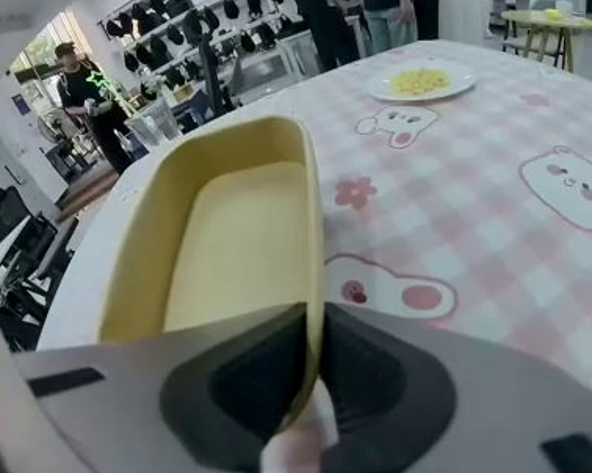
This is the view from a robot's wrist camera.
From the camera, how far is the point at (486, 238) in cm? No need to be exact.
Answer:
about 13 cm
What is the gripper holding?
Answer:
A yellow rectangular tray
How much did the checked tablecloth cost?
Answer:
The photo can't show what the tablecloth cost.
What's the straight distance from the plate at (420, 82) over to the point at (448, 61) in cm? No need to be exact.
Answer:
about 11 cm
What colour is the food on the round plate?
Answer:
Yellow
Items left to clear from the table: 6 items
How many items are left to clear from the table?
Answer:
There are 6 items left to clear.
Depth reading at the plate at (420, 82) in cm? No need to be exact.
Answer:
about 26 cm
